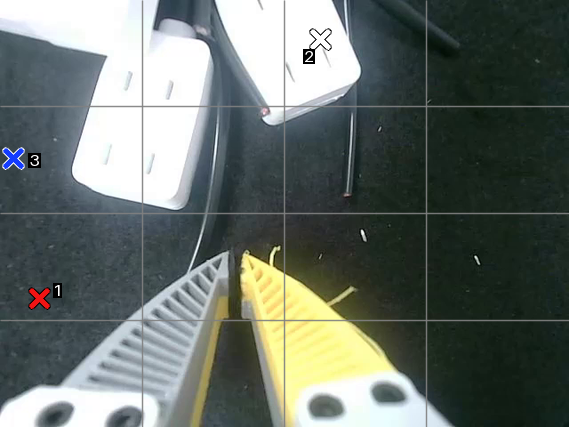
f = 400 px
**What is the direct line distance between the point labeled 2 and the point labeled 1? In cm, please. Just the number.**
13.9

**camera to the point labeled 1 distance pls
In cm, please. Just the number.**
14.7

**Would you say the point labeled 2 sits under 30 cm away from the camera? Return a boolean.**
true

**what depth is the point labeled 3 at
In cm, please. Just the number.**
15.1

